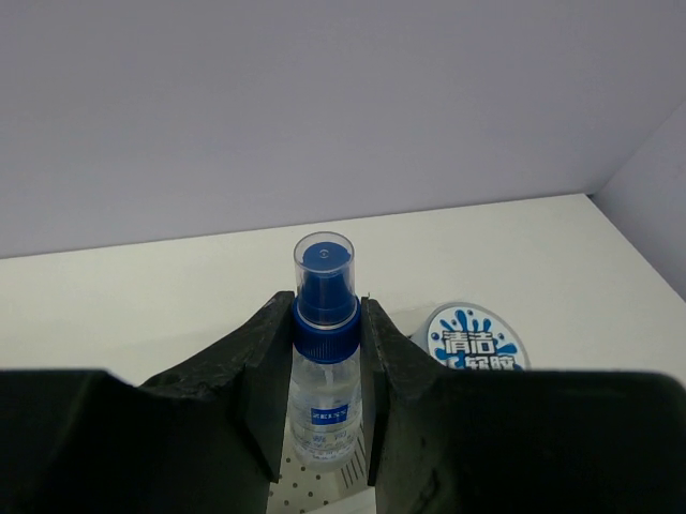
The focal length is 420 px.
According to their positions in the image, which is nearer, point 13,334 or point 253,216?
point 13,334

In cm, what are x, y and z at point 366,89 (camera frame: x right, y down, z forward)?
(2.0, -15.1, 37.0)

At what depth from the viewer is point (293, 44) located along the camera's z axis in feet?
1.03

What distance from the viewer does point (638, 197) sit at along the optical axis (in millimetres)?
637

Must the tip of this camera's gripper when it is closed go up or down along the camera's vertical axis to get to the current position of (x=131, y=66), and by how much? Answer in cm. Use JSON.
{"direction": "up", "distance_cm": 15.1}

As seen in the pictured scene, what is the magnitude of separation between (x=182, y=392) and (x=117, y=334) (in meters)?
0.34

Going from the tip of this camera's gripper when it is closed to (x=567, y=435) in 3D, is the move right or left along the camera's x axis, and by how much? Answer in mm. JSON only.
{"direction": "right", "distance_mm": 23}

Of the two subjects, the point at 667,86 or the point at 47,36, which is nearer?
the point at 47,36

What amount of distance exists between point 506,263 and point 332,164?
256 millimetres

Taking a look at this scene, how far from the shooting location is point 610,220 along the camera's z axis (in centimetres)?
68.1

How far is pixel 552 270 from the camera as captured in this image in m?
0.54

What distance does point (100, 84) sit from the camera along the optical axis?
289mm

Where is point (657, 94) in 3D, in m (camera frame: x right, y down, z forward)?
(0.403, -0.213, 0.533)

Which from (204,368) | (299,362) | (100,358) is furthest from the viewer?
(100,358)

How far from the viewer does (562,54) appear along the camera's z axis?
418 mm

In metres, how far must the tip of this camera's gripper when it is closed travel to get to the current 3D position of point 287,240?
0.32

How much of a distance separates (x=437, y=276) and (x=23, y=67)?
0.41 m

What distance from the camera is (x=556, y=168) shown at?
58.7 centimetres

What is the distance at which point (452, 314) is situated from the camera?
0.24m

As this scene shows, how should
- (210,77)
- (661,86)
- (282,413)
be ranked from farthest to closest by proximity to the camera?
1. (661,86)
2. (210,77)
3. (282,413)

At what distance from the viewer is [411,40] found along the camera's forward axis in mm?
348

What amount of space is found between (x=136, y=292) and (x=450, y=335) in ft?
0.95

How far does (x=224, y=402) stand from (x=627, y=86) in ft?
1.98

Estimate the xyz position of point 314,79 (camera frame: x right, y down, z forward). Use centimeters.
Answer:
(-2.3, -14.9, 34.5)

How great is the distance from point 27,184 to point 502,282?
1.575 ft

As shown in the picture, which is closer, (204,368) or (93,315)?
(204,368)

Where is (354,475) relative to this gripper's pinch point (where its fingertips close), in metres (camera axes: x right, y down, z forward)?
(0.014, 0.143, 0.162)
